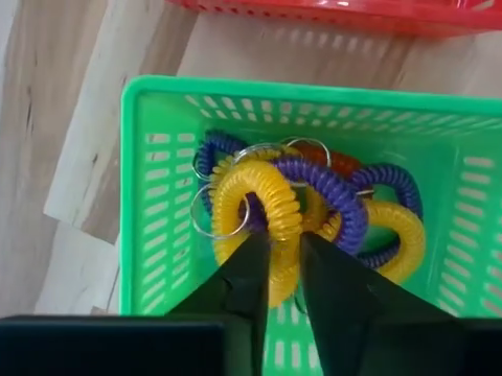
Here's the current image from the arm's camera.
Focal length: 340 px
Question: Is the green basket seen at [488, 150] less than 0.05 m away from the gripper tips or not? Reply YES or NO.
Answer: NO

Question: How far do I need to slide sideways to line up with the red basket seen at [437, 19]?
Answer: Close to 0.05 m to the right.

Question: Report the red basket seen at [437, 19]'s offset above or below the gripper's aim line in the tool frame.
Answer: I'd say 0.07 m up.

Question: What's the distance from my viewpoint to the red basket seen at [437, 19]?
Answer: 0.10 m, roughly.

